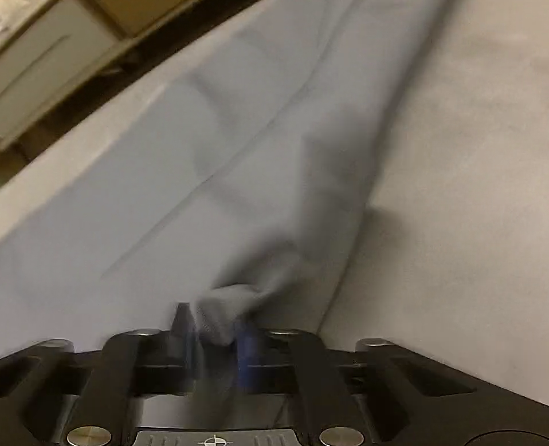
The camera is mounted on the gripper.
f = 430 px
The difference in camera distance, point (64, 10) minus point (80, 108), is -35.9 centimetres.
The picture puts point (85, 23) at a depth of 106.4 centimetres.
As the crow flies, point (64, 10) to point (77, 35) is 9.2 centimetres.
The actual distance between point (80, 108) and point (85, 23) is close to 38.3 centimetres.
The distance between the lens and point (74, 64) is 115.1 centimetres.
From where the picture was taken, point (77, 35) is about 108.4 centimetres away.
